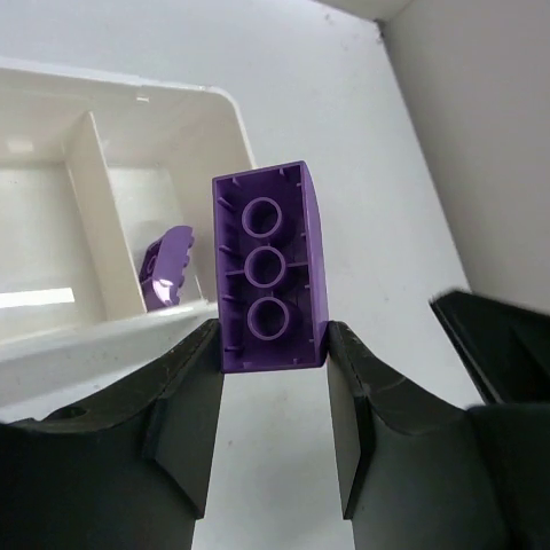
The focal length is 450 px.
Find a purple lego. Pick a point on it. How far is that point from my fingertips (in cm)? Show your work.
Where the fingertips would meet: pixel (282, 330), depth ≈ 14.9 cm
Purple lego: pixel (270, 277), depth ≈ 14.5 cm
Ahead = object depth - fingertip depth = 14.5 - 14.9 = -0.4 cm
Right of the fingertips ≈ -0.4 cm
Down from the fingertips ≈ -1.7 cm
Total distance = √(ahead² + right² + down²) = √((-0.4)² + (-0.4)² + (-1.7)²) = 1.8 cm
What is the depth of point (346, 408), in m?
0.096
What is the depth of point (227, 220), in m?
0.148
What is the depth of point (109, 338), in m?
0.299
